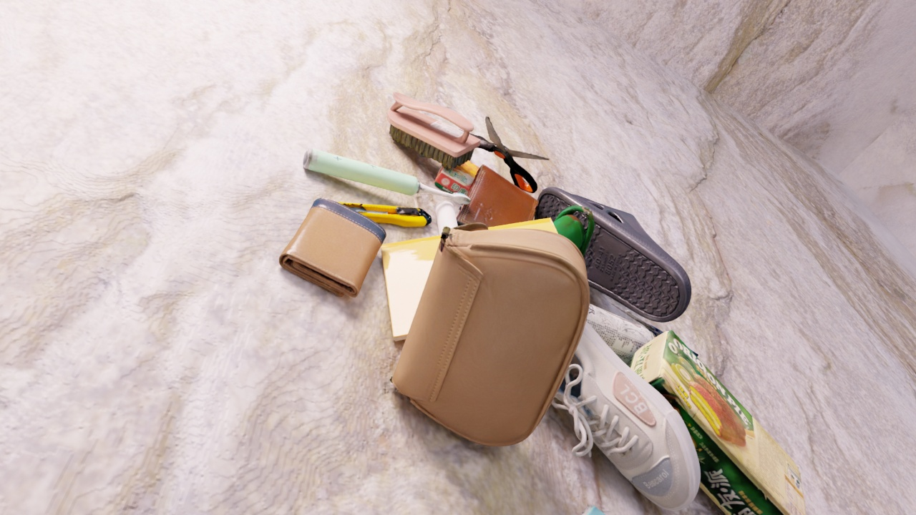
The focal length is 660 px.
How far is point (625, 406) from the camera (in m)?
0.64
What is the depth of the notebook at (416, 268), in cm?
72.2
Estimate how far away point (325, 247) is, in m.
0.69
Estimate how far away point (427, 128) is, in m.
0.92
